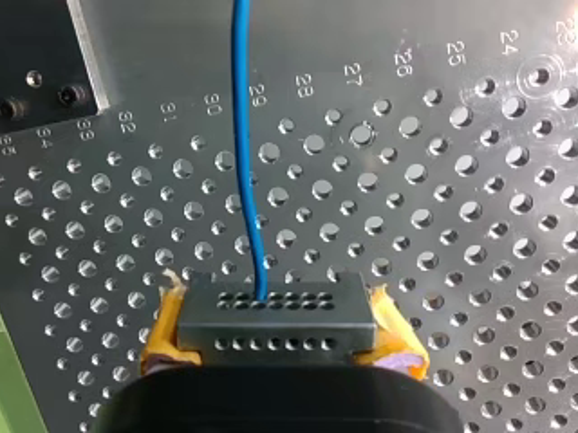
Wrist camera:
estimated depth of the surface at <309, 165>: 9.3 inches
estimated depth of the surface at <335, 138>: 9.2 inches
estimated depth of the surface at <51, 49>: 9.0 inches
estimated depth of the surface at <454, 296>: 9.8 inches
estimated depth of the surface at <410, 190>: 9.3 inches
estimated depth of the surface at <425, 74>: 8.7 inches
